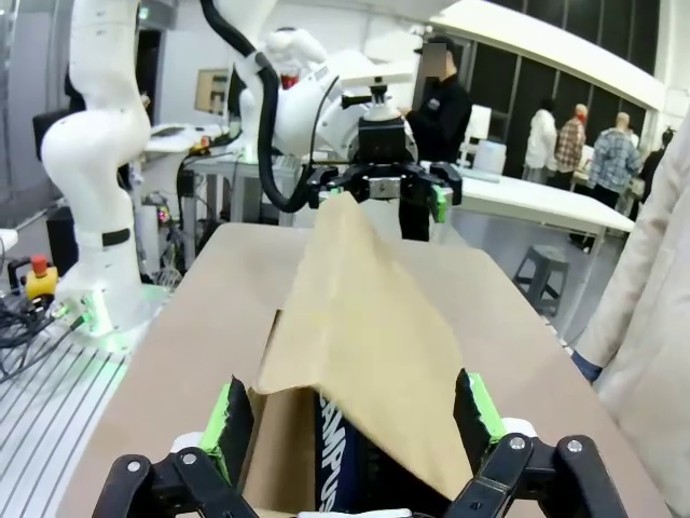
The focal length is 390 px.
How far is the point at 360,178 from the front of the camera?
39.0 cm

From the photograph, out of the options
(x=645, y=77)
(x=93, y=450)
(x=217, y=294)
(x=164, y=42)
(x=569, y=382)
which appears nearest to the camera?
(x=93, y=450)

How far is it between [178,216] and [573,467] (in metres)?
2.331

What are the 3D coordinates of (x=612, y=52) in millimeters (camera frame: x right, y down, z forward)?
(4499, -3649, 4764)

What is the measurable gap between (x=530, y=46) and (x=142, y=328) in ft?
20.723

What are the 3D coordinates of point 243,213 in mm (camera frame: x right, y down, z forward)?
(-598, -332, 2247)

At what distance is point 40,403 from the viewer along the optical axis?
0.452m

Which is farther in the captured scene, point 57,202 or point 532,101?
point 532,101

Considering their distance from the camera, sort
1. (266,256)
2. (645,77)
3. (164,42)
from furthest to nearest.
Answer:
1. (645,77)
2. (164,42)
3. (266,256)

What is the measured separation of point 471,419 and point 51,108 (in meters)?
4.269

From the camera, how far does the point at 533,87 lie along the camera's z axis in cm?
517.3

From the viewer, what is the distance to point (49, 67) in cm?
257.5

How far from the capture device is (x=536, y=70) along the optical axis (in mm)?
5073

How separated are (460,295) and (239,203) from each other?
5.491 feet

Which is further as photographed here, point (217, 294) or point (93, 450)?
point (217, 294)

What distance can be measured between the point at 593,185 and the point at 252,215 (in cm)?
355.5

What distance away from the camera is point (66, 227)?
154.6cm

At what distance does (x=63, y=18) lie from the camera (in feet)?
7.983

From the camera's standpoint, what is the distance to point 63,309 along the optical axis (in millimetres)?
570

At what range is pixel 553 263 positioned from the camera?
2.208m

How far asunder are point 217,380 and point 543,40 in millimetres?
6533

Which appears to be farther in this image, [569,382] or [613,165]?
[613,165]

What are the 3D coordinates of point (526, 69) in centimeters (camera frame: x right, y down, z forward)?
(279.6, -307.8, 507.1)
